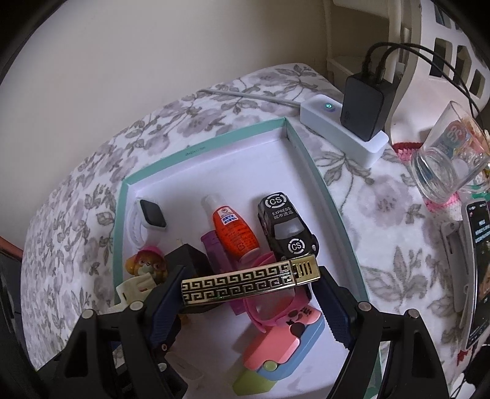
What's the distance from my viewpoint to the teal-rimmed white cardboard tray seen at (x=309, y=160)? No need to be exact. approx. 17 cm
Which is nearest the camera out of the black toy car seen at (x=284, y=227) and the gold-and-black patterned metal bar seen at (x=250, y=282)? the gold-and-black patterned metal bar
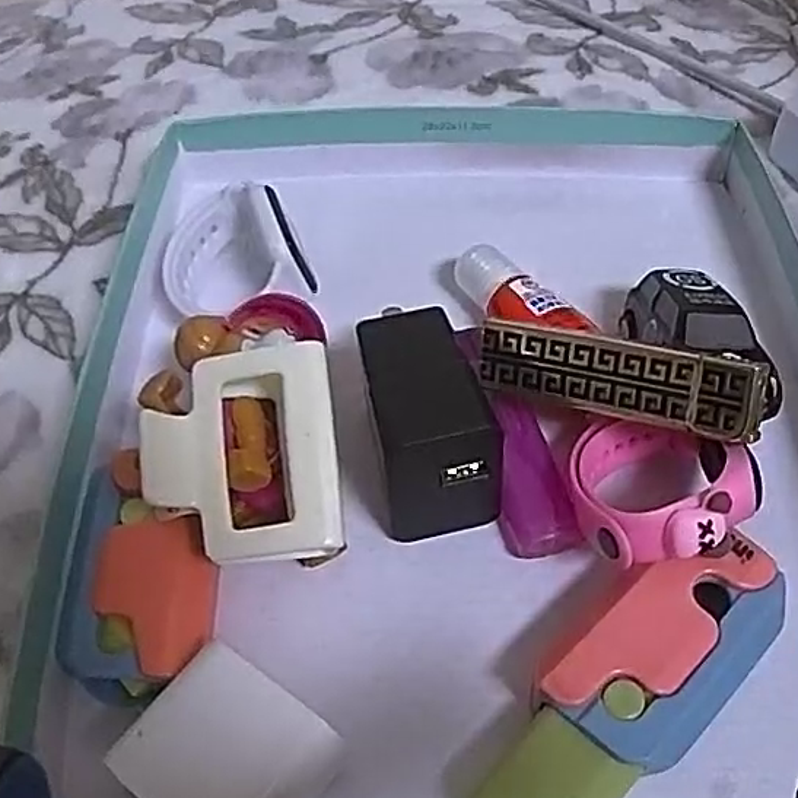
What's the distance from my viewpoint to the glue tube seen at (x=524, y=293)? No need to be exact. approx. 27 cm
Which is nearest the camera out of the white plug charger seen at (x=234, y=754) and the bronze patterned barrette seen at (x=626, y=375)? the white plug charger
